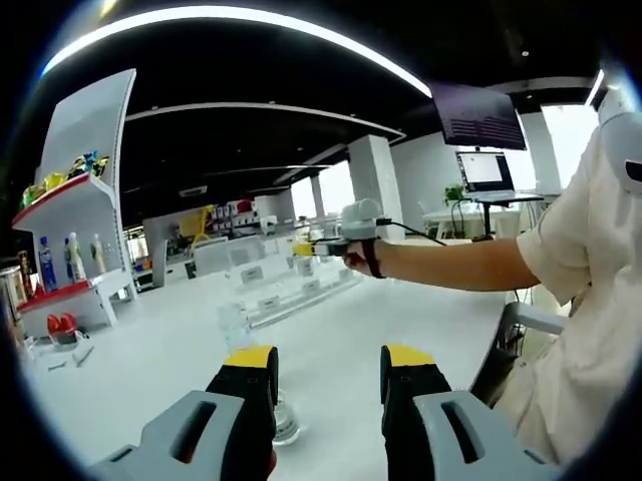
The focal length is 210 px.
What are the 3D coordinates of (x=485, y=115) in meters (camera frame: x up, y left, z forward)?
(0.632, -0.774, 0.677)

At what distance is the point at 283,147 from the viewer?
14.388 feet

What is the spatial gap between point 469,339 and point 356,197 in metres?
4.940

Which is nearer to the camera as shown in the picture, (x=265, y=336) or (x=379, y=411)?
(x=379, y=411)

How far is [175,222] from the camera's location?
16.140 ft

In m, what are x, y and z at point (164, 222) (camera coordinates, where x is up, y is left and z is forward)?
(0.609, 4.695, 4.741)

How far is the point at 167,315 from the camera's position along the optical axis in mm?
485

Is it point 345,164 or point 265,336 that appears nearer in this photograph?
point 265,336

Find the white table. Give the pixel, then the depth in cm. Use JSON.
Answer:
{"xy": [331, 321], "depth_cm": 37.8}

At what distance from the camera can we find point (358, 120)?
11.733ft

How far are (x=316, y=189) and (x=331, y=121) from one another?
2.094 m

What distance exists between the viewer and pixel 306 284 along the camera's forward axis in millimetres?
473

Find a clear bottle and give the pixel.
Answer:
(237, 326)

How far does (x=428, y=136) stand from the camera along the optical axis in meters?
4.339

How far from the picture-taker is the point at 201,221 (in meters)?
2.342

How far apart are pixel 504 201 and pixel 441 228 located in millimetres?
1489

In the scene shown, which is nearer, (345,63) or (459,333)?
(459,333)

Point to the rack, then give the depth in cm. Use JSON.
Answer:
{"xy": [291, 291], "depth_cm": 45.2}

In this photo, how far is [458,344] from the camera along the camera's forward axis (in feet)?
0.734

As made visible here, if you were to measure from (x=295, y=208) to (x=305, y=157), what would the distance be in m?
1.416
